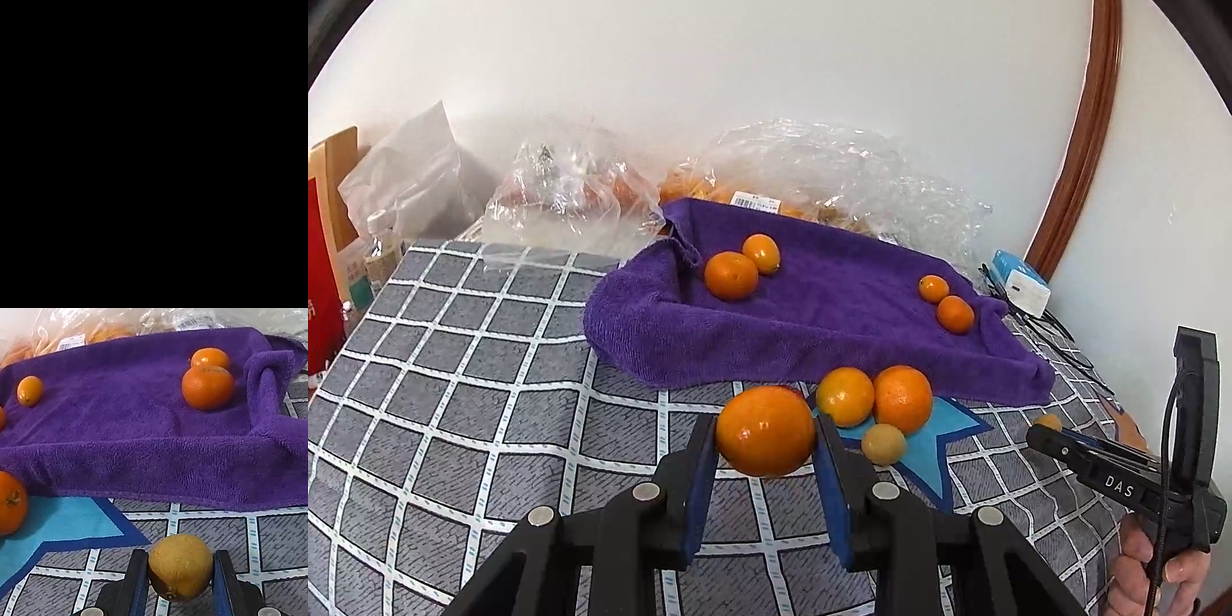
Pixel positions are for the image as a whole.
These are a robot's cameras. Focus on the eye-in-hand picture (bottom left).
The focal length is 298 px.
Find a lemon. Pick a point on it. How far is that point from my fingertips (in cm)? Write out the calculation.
Where the fingertips would meet: at (182, 565), depth ≈ 12.9 cm
Lemon: at (181, 574), depth ≈ 10.1 cm
Forward = object depth - fingertip depth = 10.1 - 12.9 = -2.8 cm
Right of the fingertips ≈ -0.1 cm
Down from the fingertips ≈ -0.4 cm
Total distance = sqrt(forward^2 + right^2 + down^2) = sqrt((-2.8)^2 + (-0.1)^2 + (-0.4)^2) = 2.8 cm
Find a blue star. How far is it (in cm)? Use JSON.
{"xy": [59, 526], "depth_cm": 17.3}
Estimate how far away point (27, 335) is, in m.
0.461
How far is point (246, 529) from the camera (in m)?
0.151
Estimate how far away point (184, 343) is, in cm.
29.7
